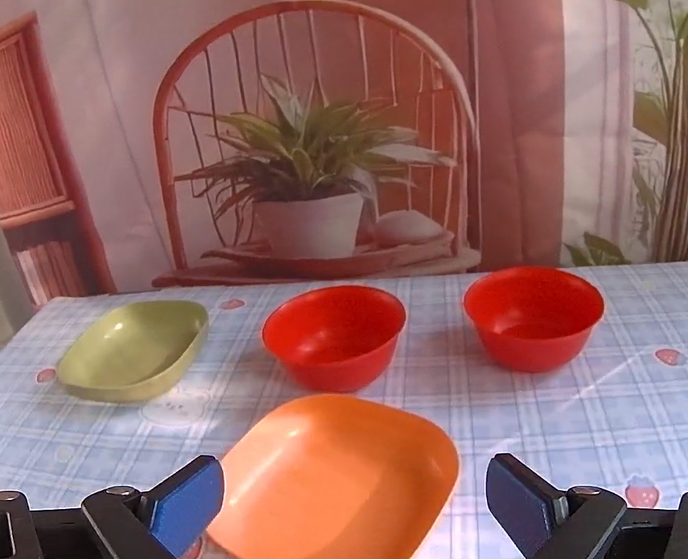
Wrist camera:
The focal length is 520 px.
the orange plate located at (x=340, y=491) z distance from camera:
0.327 metres
distance the orange plate located at (x=340, y=491) to the green plate located at (x=132, y=349):
0.304 metres
distance from camera to point (x=602, y=184):
0.624 metres
